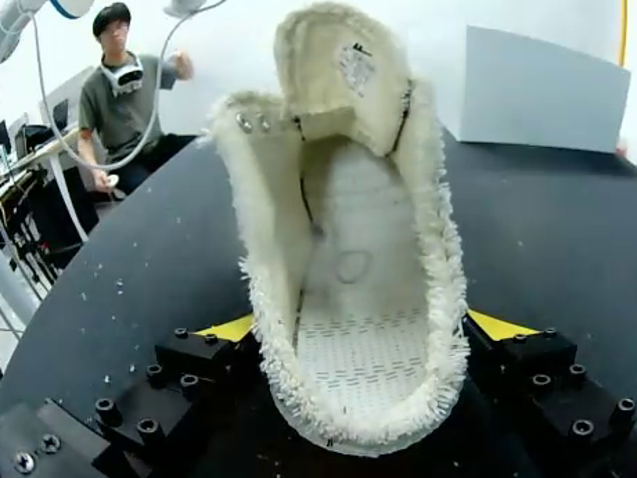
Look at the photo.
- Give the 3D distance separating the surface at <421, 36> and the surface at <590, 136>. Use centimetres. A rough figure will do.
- It's about 33 cm.
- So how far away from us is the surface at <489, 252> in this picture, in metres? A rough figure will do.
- The camera is 0.16 m from the surface at <489, 252>.
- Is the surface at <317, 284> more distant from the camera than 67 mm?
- Yes
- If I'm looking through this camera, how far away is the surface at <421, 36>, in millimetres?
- It's roughly 395 mm from the lens.
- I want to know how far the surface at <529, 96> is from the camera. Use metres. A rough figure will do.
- Approximately 0.25 m.
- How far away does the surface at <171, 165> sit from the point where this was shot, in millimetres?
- 340 mm or so.
